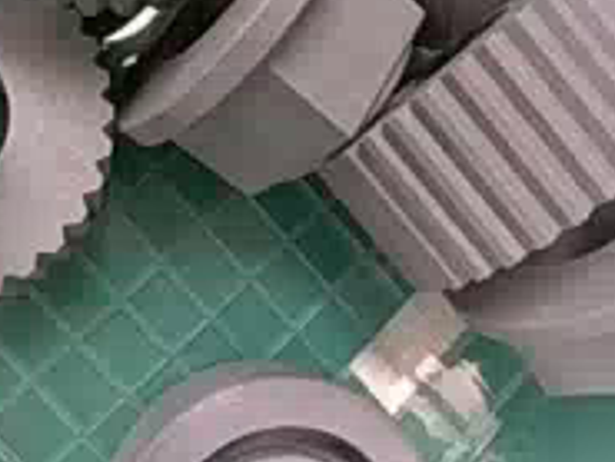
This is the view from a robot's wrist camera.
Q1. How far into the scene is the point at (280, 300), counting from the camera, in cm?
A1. The depth is 26.4 centimetres.

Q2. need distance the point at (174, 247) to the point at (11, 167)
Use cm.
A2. Just about 7.6 centimetres.

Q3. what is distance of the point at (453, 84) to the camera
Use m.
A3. The point at (453, 84) sits about 0.179 metres away.

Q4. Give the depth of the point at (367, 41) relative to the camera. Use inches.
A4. Looks like 7.2 inches.

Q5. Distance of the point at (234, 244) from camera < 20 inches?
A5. Yes

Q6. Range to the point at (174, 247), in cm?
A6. Roughly 25.6 centimetres from the viewpoint.

